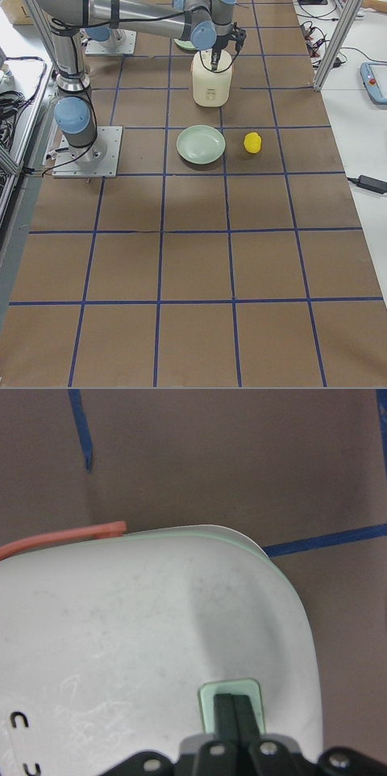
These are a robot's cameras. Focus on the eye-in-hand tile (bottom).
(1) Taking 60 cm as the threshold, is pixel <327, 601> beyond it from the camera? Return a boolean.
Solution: false
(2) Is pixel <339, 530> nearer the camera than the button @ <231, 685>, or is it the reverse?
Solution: the button @ <231, 685>
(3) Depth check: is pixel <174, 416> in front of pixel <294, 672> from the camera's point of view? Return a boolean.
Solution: false
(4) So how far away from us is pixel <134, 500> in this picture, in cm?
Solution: 32.5 cm
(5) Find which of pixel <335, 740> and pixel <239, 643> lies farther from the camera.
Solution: pixel <335, 740>
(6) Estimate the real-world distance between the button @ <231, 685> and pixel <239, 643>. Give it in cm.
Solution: 1.8 cm
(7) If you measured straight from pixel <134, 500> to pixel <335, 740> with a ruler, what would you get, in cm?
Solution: 29.1 cm
